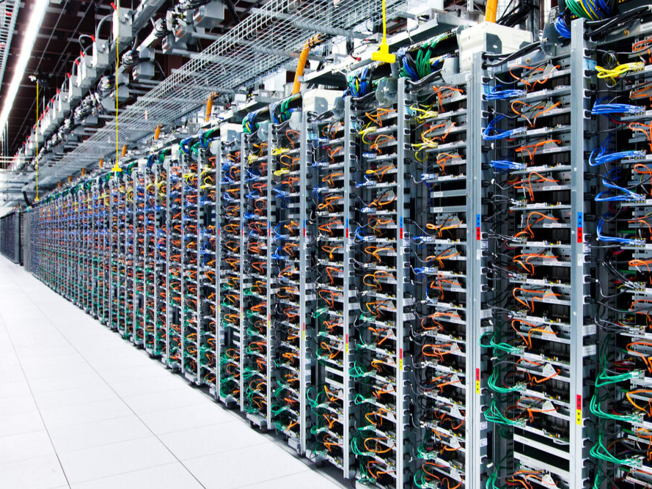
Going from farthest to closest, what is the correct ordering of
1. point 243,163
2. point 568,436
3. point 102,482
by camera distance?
1. point 243,163
2. point 102,482
3. point 568,436

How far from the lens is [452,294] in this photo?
2.89 metres

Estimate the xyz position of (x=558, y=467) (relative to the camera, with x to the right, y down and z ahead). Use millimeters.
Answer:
(959, 920, 2303)

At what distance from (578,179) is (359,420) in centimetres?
204

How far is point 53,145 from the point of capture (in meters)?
10.9

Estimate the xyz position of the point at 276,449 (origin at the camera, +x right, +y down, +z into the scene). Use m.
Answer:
(-0.34, 1.46, 4.18)

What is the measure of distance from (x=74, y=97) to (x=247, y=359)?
5139 millimetres

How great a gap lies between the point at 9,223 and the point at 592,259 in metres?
36.2

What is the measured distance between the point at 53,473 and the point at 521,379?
3034 mm

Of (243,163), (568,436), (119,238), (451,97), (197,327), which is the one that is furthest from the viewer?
(119,238)

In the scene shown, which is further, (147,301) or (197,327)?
(147,301)

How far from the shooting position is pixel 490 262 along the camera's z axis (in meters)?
2.59

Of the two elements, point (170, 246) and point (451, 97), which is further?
point (170, 246)

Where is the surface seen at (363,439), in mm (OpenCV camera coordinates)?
(229, 1165, 3458)

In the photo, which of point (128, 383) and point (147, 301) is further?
point (147, 301)

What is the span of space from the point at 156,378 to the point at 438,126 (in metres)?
4.60

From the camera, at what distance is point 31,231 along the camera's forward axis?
21.6 meters

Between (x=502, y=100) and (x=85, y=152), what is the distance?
10215mm

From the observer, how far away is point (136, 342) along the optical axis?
26.3ft

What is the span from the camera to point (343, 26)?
13.3ft

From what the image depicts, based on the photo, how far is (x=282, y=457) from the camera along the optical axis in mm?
4007

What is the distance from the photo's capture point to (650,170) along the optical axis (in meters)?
1.99

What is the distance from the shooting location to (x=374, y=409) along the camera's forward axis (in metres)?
3.42
